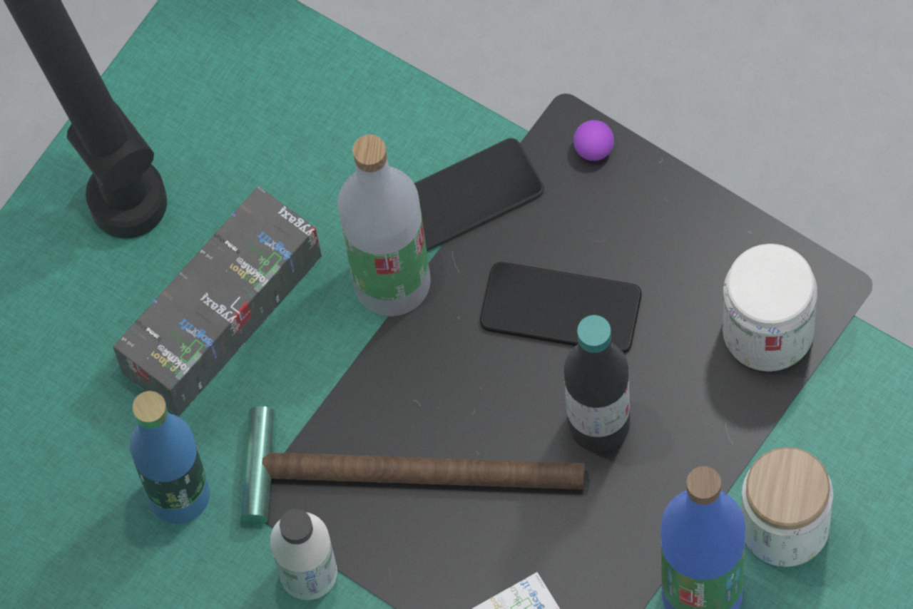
Quick one: depth of the jar seen at 769,307? About 368 cm
Quick one: depth of the phone seen at 476,191? About 387 cm
Quick one: depth of pixel 595,348? About 356 cm
Quick one: depth of pixel 124,233? About 386 cm
Quick one: depth of the hammer seen at 379,469? About 374 cm
Quick one: depth of pixel 161,482? About 366 cm
How far from the camera would you say pixel 473,390 is? About 380 cm
In three-dimensional space, how far apart are the hammer seen at 379,469 and pixel 161,482? About 22 cm
